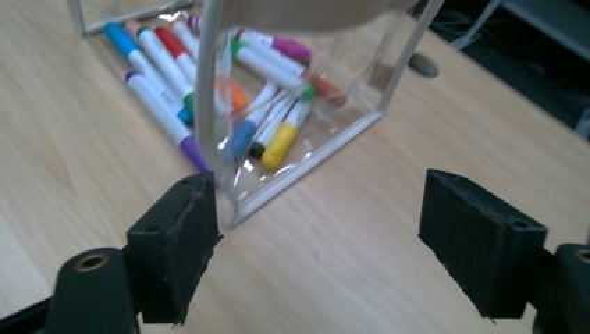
Given 10 centimetres, is the spot at pixel (166, 285) nearer the camera than that? Answer yes or no. Yes.
How far is the spot at pixel (91, 148) from where the picture was taken? (Unit: cm) 23.1 centimetres.
So how far away from us is the markers seen at (181, 64) in this picture? (Unit: cm) 27.4 centimetres.
Could you estimate how far the spot at pixel (45, 112) is from the camera? (Unit: cm) 23.8 centimetres.
Now find how far the spot at pixel (493, 240) is from the markers seen at (181, 64). (Unit: cm) 27.6 centimetres.
Not the pixel distance, the real one: how far is the spot at pixel (91, 148) from the spot at pixel (501, 54)? (Unit: cm) 217.2 centimetres.
